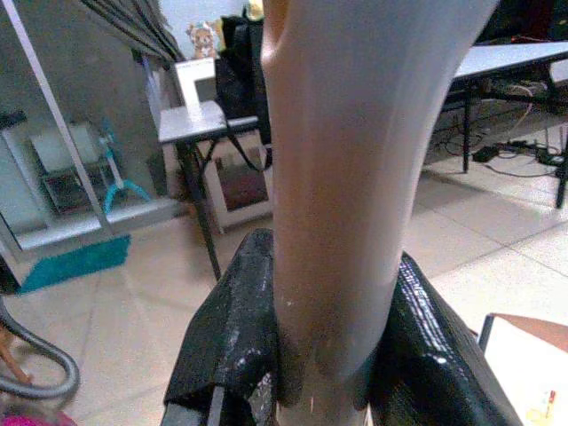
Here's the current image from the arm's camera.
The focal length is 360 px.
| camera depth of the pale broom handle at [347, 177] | 5.3 centimetres |
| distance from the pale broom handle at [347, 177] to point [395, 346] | 3.0 centimetres |
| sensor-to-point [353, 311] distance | 5.4 centimetres |
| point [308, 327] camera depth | 5.7 centimetres |
